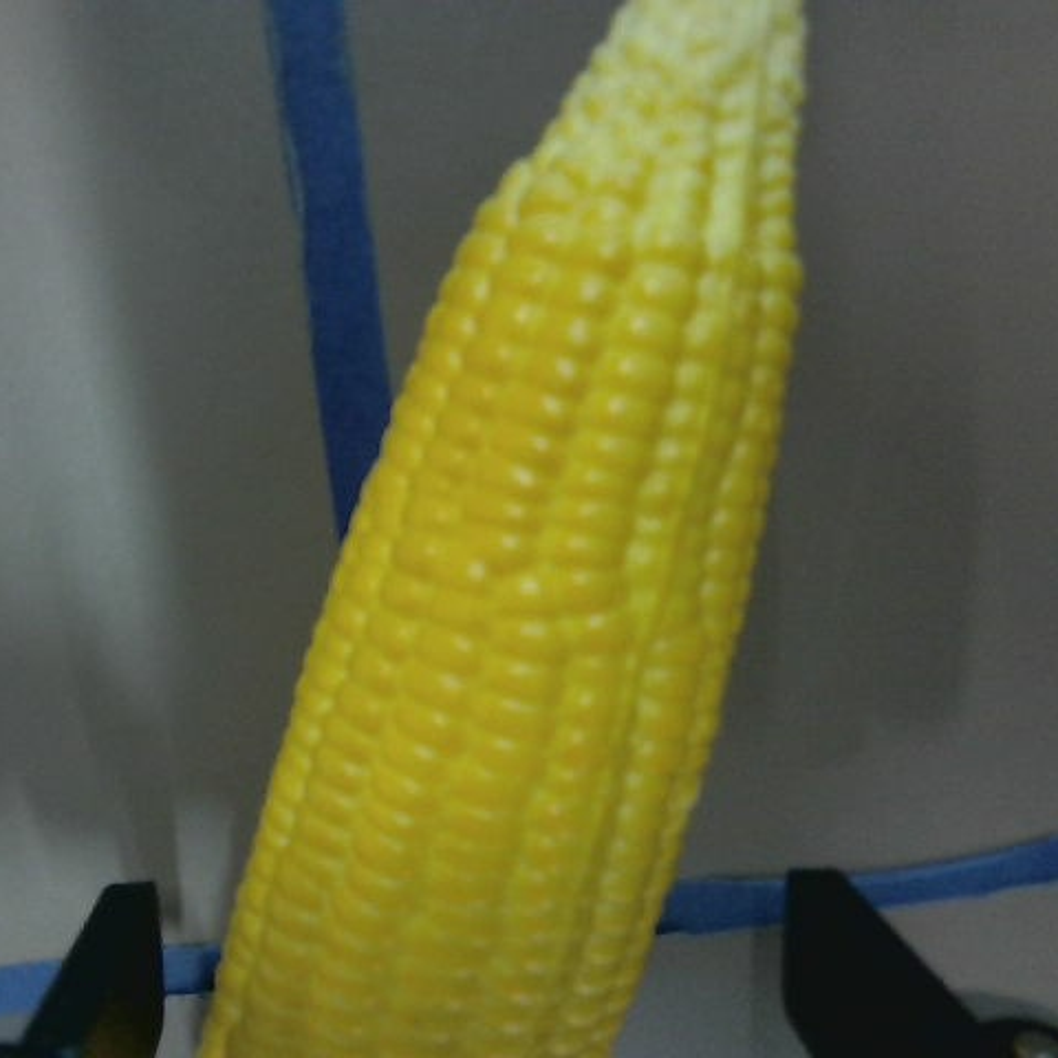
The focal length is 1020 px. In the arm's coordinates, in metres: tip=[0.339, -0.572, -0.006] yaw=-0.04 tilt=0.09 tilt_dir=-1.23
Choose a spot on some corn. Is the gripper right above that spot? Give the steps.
Corn: pixel (508, 695)
Going straight down, the gripper lands at: (464, 899)
Offset right in the image: about 0.000 m
Offset up in the image: about 0.049 m
Image right, in the arm's axes = (cos(yaw), sin(yaw)) = (cos(-0.04), sin(-0.04)) = (0.999, -0.040)
Image up, in the arm's axes = (-sin(yaw), cos(yaw)) = (0.040, 0.999)
Move = offset right * image right + offset up * image up = 0.000 * (0.999, -0.040) + 0.049 * (0.040, 0.999) = (0.002, 0.049) m
Goal = tip + move = (0.339, -0.572) + (0.002, 0.049) = (0.341, -0.523) m
Distance to move = sqrt(0.002^2 + 0.049^2) = 0.049 m
Lined up (within 0.02 m)? 0.049 >= 0.02, so no
